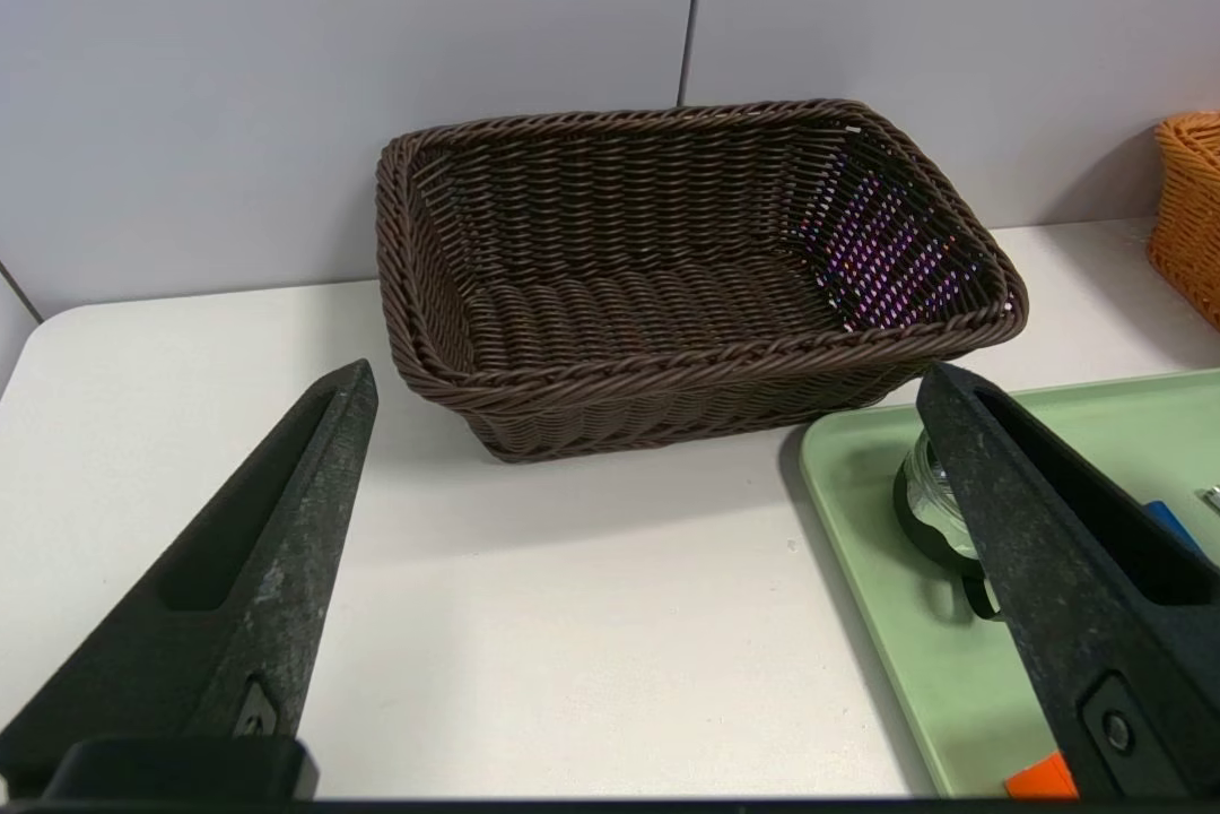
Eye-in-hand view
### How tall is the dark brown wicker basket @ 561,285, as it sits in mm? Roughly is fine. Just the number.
104

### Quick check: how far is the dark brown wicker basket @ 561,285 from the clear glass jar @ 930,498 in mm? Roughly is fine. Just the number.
250

